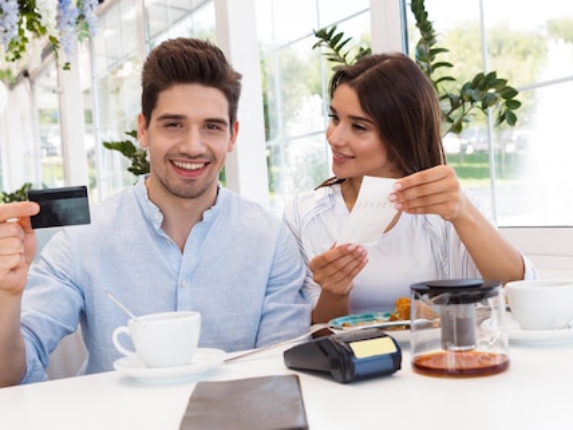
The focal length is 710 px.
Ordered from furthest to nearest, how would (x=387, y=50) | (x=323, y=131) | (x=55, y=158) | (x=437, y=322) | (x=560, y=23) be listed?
(x=55, y=158) → (x=323, y=131) → (x=387, y=50) → (x=560, y=23) → (x=437, y=322)

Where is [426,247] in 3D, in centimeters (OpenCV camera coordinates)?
(38, 9, 194)

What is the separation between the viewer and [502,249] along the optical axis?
165cm

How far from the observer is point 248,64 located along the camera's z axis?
4495mm

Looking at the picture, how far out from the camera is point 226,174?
467 centimetres

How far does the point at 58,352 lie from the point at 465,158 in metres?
1.85

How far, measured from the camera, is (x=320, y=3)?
4.02 metres

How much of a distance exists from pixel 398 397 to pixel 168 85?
110 cm

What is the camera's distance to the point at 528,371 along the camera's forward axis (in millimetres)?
1061

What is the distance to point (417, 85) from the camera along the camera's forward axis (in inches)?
81.8

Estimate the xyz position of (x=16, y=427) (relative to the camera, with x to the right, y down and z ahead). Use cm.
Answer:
(-35, 28, 90)

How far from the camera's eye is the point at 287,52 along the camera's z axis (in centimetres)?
448

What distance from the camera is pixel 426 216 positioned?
194cm

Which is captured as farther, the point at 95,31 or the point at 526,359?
the point at 95,31

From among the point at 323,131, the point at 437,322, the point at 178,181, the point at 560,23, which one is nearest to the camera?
the point at 437,322

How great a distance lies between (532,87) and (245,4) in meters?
2.29

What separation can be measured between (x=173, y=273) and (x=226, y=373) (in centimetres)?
57

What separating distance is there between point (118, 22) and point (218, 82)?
20.0 feet

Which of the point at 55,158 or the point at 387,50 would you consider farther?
the point at 55,158

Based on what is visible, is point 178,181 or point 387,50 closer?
point 178,181

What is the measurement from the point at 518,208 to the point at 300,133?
1733mm

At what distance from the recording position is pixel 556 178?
2.71m

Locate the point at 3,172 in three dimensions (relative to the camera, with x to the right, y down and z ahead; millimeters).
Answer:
(-5437, -824, 13324)
